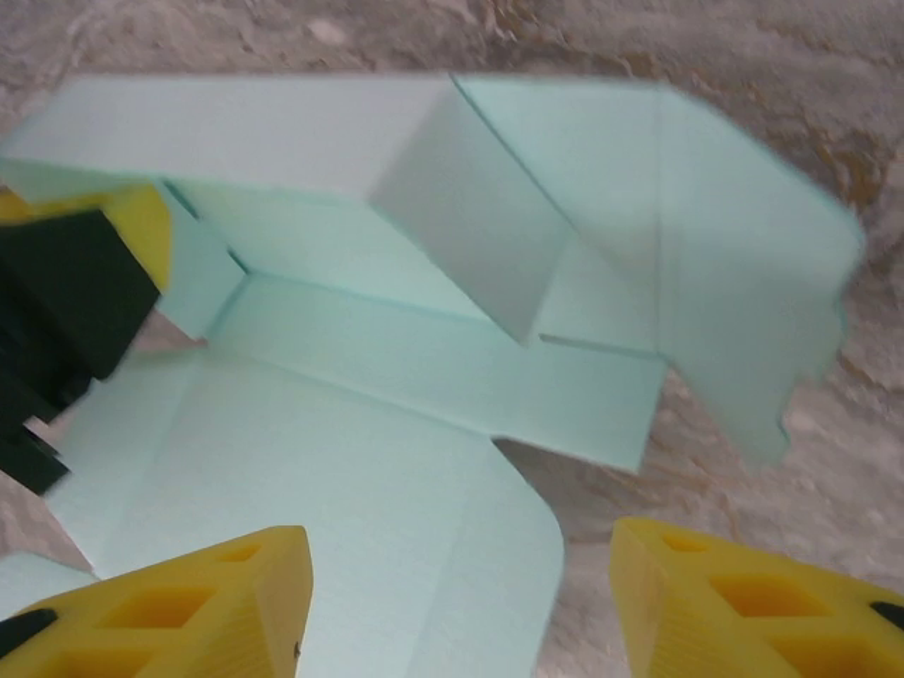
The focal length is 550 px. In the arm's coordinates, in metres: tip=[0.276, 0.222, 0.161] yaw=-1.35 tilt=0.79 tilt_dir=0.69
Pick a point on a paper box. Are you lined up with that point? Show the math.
Paper box: pixel (355, 466)
Spot straight below the gripper: (608, 505)
Gap right in the picture ≈ -0.075 m
Gap up in the picture ≈ 0.016 m
Picture right, in the arm's axes = (cos(yaw), sin(yaw)) = (cos(-1.35), sin(-1.35)) = (0.219, -0.976)
Picture up, in the arm's axes = (-sin(yaw), cos(yaw)) = (0.976, 0.219)
Move = gap right × picture right + gap up × picture up = -0.075 × (0.219, -0.976) + 0.016 × (0.976, 0.219) = (-0.001, 0.077) m
Target = tip + move = (0.276, 0.222) + (-0.001, 0.077) = (0.275, 0.299) m
Distance to move = √((-0.001)² + 0.077²) = 0.077 m
Lined up (within 0.02 m)? 0.077 ≥ 0.02, so no
